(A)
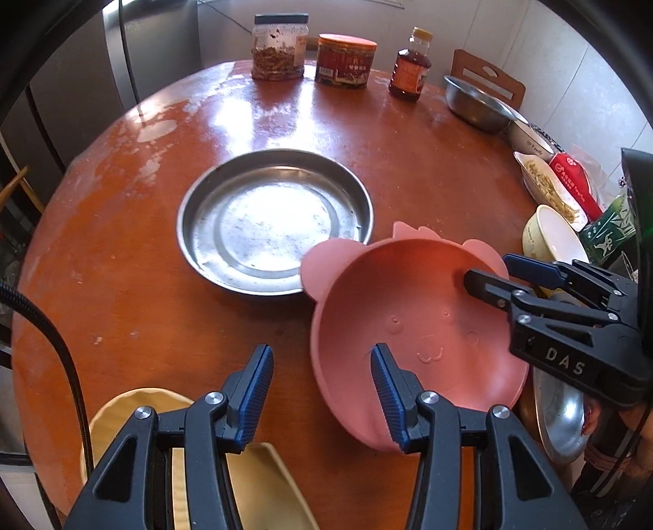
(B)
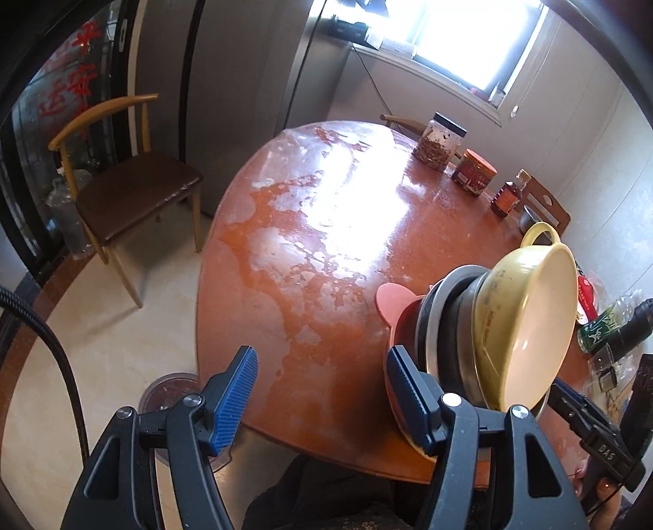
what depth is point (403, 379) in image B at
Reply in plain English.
I'd say 0.093 meters.
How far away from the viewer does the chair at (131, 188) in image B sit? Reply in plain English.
The depth is 0.628 meters.
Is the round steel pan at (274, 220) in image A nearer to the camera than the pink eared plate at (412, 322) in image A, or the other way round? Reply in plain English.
The pink eared plate, I think.
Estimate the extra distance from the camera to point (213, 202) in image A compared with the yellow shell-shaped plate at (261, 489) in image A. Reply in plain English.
I'd say 0.082 meters.
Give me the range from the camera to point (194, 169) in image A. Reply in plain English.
0.203 meters.
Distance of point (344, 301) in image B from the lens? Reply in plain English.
0.221 meters, roughly.
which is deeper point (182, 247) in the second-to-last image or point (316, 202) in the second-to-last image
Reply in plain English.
The more distant is point (316, 202) in the second-to-last image.
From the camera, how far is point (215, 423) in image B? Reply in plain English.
Depth: 0.067 meters.
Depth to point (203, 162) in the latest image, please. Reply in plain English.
0.961 meters, roughly.
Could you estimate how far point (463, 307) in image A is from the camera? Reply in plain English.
Somewhere near 0.164 meters.
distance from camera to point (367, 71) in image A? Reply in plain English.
That's 0.314 meters.
